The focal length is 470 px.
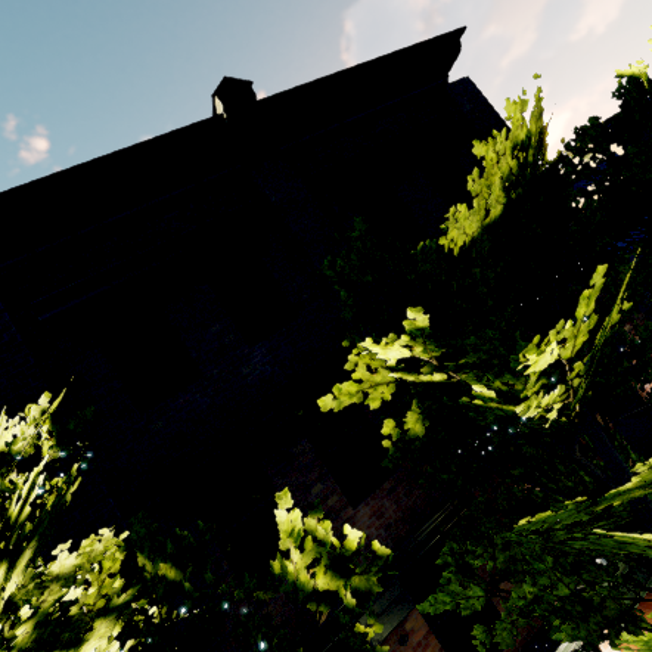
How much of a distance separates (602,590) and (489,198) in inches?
167

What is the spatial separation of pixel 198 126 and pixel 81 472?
5.55m

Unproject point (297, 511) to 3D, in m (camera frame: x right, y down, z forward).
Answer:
(-0.18, 1.40, 3.93)

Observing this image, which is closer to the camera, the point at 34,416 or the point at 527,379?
the point at 527,379

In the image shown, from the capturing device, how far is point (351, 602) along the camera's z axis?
3531mm

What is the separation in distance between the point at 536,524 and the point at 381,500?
4.01 m

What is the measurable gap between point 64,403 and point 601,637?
7.17 metres

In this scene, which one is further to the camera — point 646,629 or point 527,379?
point 646,629

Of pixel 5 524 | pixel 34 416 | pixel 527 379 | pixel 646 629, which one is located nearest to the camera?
pixel 527 379

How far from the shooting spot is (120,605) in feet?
15.0

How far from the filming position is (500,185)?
4594 mm

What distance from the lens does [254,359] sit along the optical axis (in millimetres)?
7990

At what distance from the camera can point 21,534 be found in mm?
3837

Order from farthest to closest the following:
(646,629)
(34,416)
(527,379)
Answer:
1. (34,416)
2. (646,629)
3. (527,379)

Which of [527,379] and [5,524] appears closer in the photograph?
[527,379]

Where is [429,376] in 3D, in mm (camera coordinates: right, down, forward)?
(1030, 460, 4544)

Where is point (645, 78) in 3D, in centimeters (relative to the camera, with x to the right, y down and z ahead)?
(489, -377, 630)

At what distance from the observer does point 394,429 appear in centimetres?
453

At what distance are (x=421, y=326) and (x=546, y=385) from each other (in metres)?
1.93

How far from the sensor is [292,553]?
12.6 ft

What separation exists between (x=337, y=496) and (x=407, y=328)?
462 centimetres

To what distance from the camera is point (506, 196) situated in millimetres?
4731

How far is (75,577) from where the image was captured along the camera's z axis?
5701 millimetres
